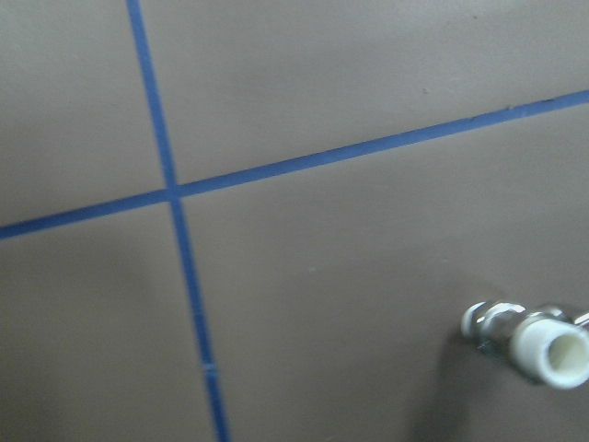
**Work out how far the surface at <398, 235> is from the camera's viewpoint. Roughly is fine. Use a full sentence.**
The depth of the surface at <398, 235> is 33 centimeters.

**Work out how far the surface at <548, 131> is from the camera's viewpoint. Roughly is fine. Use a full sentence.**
The depth of the surface at <548, 131> is 33 centimeters.

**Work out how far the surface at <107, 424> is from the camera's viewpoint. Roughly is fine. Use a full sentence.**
The depth of the surface at <107, 424> is 32 centimeters.

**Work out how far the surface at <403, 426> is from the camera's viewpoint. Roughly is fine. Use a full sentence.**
The depth of the surface at <403, 426> is 32 centimeters.

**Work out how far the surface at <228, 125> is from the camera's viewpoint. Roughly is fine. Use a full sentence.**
The depth of the surface at <228, 125> is 33 centimeters.

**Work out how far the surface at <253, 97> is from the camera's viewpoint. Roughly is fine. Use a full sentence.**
The depth of the surface at <253, 97> is 33 centimeters.

